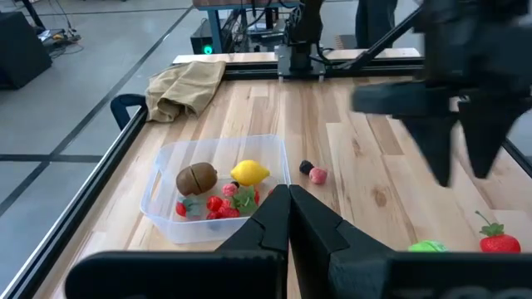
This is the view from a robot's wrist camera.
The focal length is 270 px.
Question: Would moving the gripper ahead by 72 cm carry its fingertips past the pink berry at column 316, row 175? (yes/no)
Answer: yes

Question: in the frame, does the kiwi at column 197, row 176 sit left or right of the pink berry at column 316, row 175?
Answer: left

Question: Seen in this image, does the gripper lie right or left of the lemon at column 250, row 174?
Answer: right

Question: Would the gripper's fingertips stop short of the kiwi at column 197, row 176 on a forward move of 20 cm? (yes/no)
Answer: yes

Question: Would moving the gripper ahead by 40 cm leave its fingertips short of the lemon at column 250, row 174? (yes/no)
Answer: no

